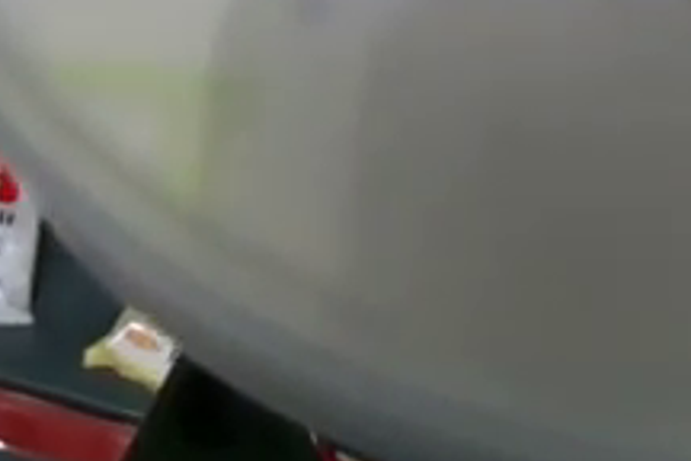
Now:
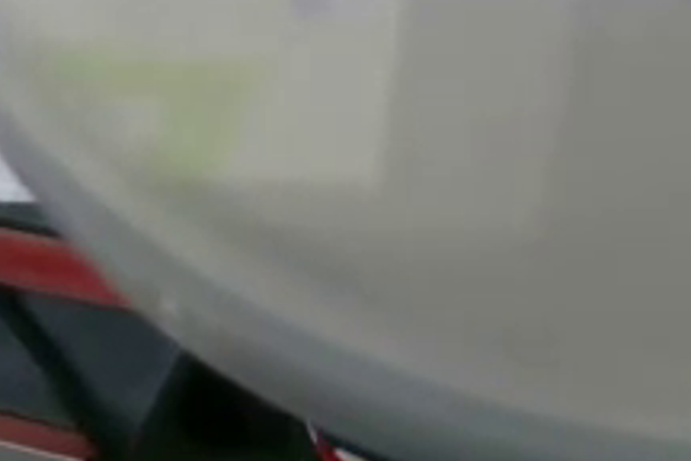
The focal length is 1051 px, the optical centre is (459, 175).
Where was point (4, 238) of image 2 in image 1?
out of view
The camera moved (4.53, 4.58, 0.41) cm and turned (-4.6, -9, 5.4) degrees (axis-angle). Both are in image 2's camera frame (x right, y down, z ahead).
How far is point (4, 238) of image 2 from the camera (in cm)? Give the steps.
In image 1: out of view, so can't triangulate
Depth ≈ 68.0 cm
